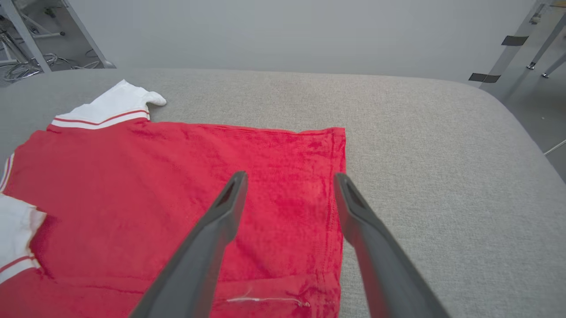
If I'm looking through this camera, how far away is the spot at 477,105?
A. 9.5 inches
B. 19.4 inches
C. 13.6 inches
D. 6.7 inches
C
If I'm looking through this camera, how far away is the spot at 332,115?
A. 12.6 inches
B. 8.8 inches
A
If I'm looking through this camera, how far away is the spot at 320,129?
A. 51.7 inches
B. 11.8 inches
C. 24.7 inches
B
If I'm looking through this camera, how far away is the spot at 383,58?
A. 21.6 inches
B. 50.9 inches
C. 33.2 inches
A
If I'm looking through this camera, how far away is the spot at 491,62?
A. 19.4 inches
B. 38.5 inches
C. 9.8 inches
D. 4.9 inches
A
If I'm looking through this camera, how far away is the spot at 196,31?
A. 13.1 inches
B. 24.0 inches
B
